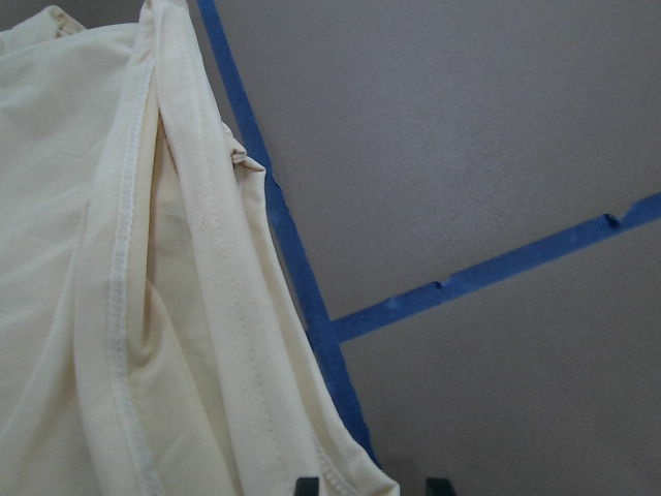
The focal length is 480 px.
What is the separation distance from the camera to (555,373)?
175mm

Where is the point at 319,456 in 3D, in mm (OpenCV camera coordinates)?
(-4, 75, 171)

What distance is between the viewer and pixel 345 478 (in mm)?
169

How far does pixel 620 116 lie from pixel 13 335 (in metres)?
0.288

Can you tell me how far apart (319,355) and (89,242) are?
0.111 m

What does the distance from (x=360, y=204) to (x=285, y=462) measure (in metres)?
0.112

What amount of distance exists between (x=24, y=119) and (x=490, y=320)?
263mm

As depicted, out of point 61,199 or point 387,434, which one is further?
point 61,199

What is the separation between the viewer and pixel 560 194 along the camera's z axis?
202 millimetres

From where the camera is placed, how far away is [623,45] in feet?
0.746

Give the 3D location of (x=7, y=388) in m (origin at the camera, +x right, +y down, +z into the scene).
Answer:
(-0.140, 0.061, 0.206)

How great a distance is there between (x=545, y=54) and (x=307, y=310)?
171mm

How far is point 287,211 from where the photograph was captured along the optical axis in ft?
0.736

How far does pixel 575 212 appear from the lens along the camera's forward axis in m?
0.198

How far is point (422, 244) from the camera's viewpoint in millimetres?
205

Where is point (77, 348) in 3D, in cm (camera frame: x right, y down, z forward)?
(-10.1, 4.1, 19.0)

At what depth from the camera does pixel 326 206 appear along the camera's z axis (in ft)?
0.727

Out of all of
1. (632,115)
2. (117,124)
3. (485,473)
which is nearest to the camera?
(485,473)

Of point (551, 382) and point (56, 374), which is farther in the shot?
point (56, 374)

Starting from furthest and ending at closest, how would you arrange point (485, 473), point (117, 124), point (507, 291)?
1. point (117, 124)
2. point (507, 291)
3. point (485, 473)

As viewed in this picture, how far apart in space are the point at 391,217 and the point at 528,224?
57 mm

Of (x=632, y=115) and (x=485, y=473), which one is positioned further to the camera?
(x=632, y=115)

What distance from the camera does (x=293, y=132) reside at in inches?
9.56
